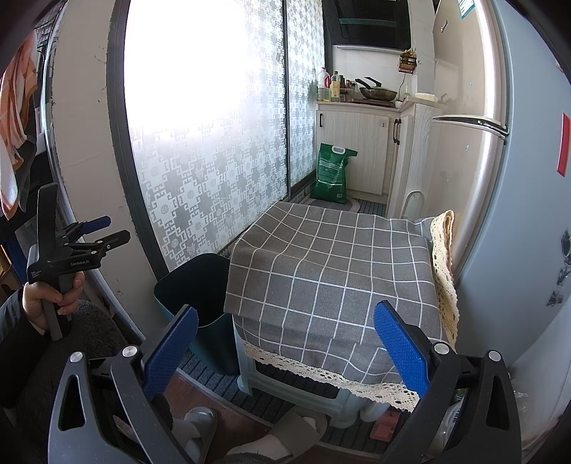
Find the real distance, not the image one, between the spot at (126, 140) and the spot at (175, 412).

around 78 centimetres

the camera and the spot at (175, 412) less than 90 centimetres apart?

yes

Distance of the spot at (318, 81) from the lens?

around 143 centimetres

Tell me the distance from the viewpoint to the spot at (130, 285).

around 46 centimetres

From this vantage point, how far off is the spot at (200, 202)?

around 70 centimetres

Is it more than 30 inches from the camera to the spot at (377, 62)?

yes

